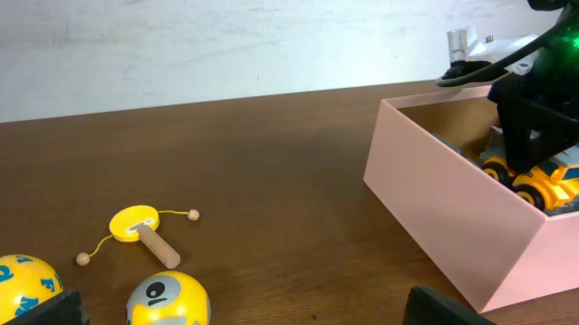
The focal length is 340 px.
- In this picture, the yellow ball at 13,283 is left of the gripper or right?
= left
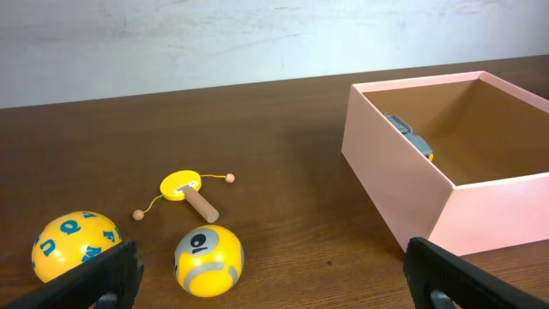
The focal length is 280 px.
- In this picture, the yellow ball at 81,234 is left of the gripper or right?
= left
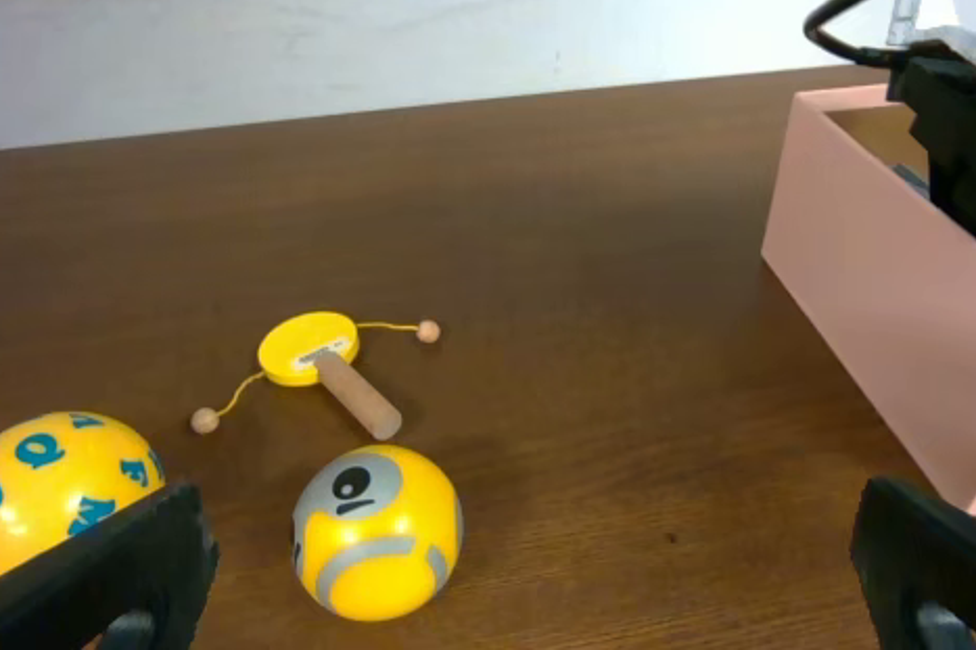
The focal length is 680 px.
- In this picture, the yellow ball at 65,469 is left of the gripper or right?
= left
